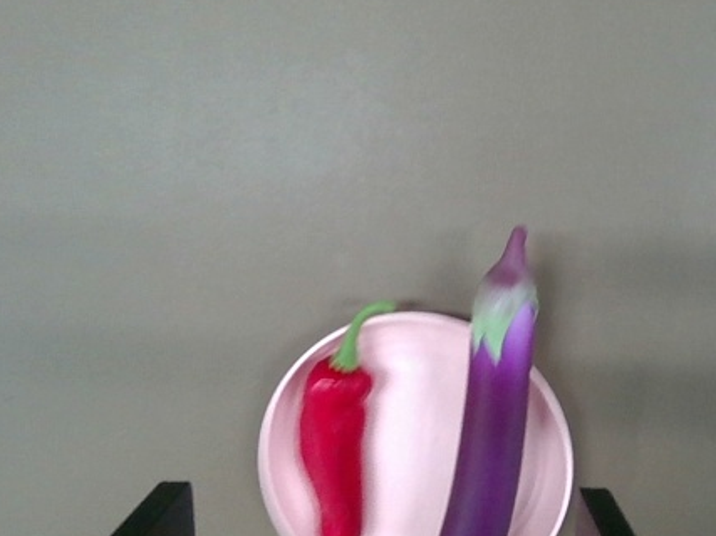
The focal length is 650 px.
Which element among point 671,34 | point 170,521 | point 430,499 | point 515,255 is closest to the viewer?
point 170,521

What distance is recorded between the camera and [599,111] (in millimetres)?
381

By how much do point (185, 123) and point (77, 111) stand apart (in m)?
0.075

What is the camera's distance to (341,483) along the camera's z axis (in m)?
0.406

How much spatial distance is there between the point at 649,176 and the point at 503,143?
0.091m

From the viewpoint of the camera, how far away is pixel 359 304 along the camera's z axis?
428 mm

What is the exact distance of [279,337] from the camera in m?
0.442

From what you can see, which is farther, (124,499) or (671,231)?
(124,499)

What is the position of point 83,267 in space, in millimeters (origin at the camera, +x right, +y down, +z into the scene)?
(-186, 0, 464)

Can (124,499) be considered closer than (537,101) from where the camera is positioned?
No

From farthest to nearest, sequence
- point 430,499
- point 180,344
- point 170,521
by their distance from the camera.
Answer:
point 180,344, point 430,499, point 170,521

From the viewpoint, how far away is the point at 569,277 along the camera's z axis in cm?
39.7

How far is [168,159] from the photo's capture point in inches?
17.39

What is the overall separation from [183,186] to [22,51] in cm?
13.9

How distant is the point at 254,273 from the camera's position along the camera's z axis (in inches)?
17.32

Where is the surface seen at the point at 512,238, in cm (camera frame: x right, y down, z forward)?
(8.4, -1.6, 34.8)

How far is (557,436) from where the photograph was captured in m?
0.387

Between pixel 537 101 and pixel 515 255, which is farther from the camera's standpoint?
pixel 537 101

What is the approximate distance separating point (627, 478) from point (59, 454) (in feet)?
1.302

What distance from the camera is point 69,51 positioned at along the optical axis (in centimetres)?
44.7

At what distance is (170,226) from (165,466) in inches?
6.67

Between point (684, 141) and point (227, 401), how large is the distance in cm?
34.1

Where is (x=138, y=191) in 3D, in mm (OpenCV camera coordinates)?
(-145, -51, 449)
